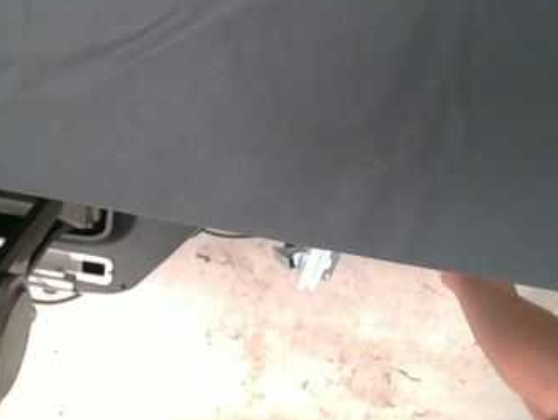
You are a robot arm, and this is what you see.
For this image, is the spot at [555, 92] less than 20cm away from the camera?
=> Nope
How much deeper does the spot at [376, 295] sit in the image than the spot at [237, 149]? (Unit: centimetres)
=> 133.4
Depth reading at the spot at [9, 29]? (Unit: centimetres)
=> 23.3
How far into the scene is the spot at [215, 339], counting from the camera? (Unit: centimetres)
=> 168.8
